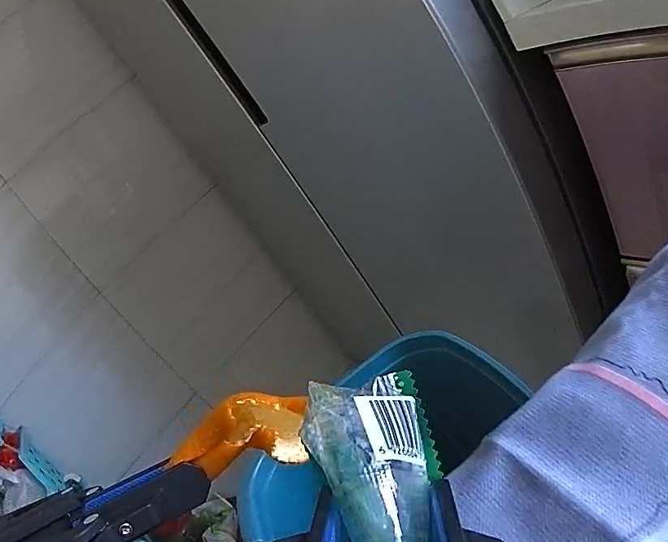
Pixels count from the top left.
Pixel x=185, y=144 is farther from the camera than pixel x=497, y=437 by 1115 millimetres.
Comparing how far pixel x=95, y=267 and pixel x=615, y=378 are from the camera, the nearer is pixel x=615, y=378.
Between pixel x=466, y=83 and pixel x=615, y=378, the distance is 458 millimetres.
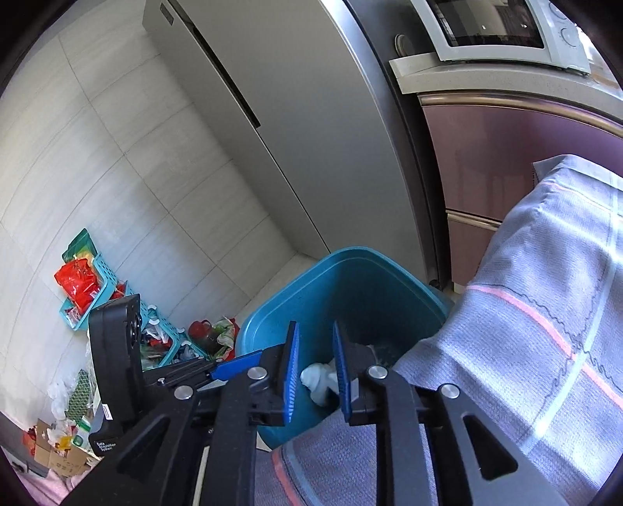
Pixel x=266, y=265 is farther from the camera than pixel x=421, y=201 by 881 millimetres.
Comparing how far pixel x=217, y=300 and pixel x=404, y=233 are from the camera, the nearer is pixel x=404, y=233.
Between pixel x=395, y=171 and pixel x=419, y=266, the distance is 341 millimetres.
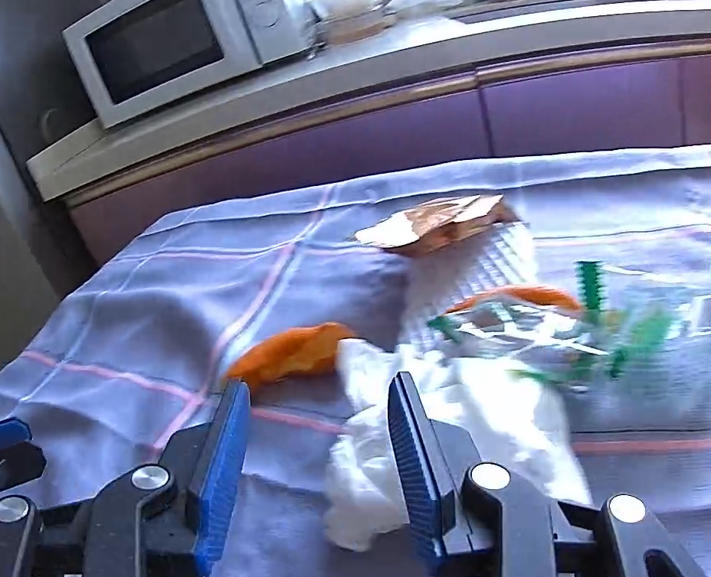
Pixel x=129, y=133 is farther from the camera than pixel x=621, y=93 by 153 millimetres.
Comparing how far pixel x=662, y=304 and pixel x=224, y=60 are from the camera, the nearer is pixel x=662, y=304.
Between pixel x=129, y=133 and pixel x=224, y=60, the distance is 217 millimetres.
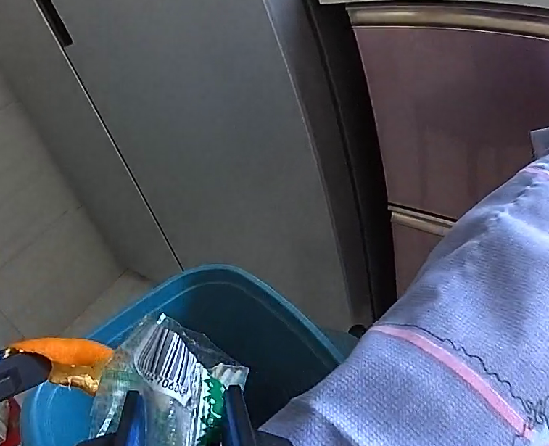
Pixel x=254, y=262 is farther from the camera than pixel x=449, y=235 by 672 millimetres.
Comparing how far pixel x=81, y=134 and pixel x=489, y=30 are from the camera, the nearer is pixel x=489, y=30.
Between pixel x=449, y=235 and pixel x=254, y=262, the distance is 692 millimetres.
